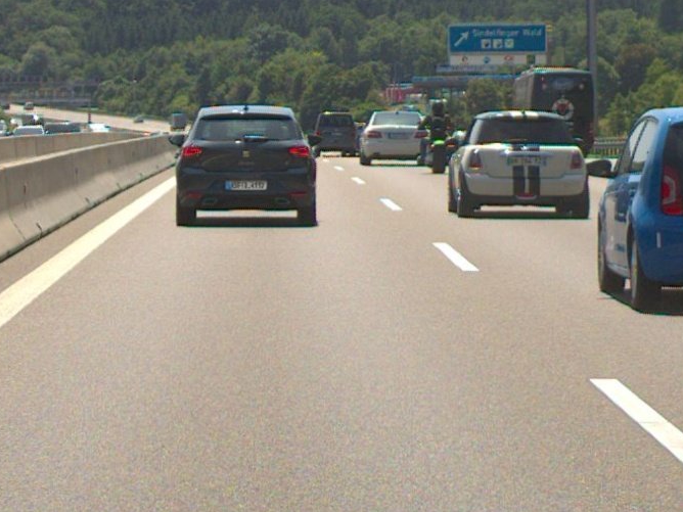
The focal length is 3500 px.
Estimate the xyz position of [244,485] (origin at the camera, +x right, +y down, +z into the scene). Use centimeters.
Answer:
(-38, 90, 1377)

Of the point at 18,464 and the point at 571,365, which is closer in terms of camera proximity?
the point at 18,464

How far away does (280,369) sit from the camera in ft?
64.2

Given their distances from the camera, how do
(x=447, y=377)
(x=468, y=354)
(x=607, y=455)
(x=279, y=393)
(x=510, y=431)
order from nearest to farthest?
(x=607, y=455)
(x=510, y=431)
(x=279, y=393)
(x=447, y=377)
(x=468, y=354)

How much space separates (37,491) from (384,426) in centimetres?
304

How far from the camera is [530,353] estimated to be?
20.8m

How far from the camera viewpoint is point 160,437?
51.6 ft

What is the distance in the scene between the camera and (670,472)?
1432 centimetres

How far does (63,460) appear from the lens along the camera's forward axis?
14.6 metres

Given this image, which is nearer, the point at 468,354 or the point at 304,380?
the point at 304,380

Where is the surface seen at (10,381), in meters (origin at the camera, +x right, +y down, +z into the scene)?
(-1.75, 0.66, 18.58)

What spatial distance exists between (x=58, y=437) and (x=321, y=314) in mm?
9019

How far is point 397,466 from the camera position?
47.8 ft

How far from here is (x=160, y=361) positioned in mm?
20177

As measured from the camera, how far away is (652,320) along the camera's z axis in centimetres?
2392

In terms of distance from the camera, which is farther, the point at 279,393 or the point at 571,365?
the point at 571,365

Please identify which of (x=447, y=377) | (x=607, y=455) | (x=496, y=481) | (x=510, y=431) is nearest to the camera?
(x=496, y=481)

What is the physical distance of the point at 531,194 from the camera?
1729 inches

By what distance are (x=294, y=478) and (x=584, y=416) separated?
286 centimetres

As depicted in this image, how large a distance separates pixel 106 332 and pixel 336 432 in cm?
656

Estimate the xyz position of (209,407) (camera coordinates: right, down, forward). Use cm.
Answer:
(-65, 74, 1721)

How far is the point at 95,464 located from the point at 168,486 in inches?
36.2

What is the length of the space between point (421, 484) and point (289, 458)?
46.3 inches
